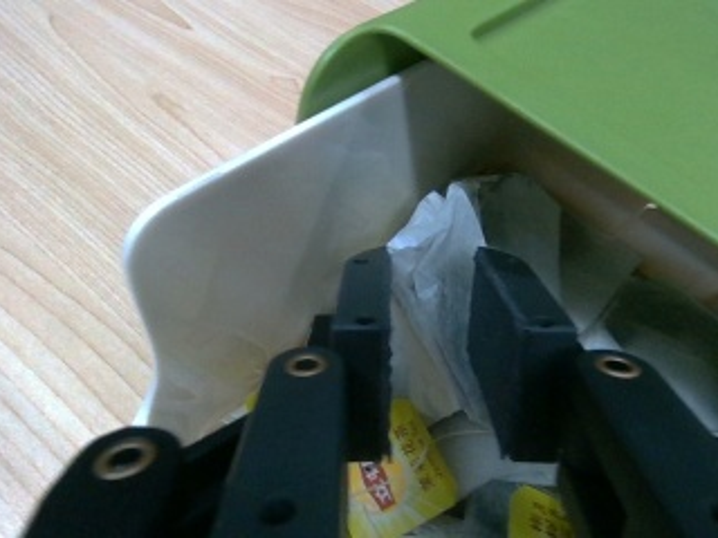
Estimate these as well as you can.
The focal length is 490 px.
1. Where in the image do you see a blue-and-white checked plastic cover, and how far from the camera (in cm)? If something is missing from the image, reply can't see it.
can't see it
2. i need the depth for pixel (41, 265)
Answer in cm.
19.6 cm
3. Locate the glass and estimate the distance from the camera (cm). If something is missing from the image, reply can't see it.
can't see it
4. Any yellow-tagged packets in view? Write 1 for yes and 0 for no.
1
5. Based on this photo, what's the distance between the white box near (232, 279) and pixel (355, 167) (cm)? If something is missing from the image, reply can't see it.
3.4 cm
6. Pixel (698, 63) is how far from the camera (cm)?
10.0 cm
